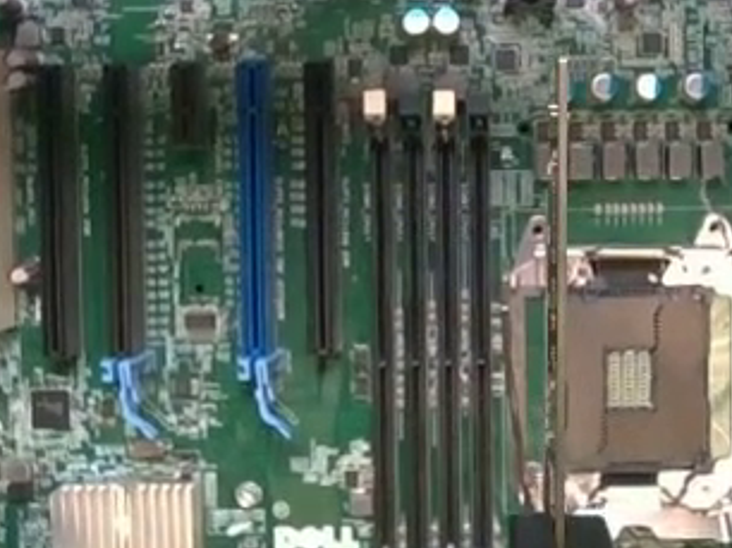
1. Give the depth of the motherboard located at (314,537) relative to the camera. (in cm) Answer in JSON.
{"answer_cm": 31.2}
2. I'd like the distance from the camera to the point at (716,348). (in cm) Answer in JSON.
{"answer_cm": 29.3}
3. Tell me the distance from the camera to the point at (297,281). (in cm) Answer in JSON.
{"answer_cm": 30.5}
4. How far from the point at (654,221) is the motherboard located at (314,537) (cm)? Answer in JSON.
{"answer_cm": 14.8}
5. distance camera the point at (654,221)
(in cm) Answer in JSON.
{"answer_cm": 29.2}
